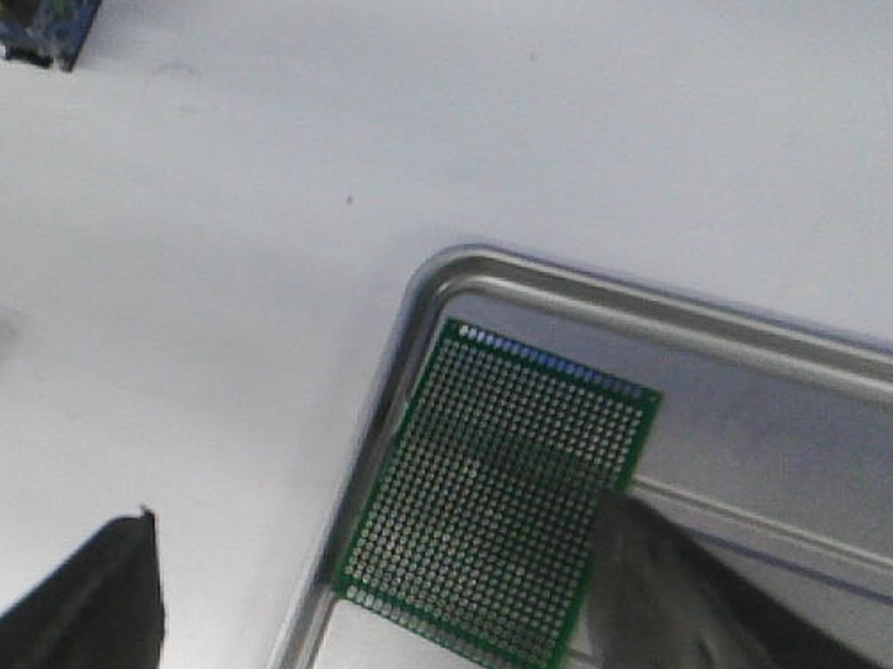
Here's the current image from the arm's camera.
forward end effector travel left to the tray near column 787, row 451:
0.10 metres.
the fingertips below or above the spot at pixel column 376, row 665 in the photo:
Above.
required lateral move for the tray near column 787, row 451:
Right.
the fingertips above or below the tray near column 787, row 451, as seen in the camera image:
Below.
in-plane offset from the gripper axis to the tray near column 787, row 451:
Right by 0.10 metres / down by 0.03 metres.
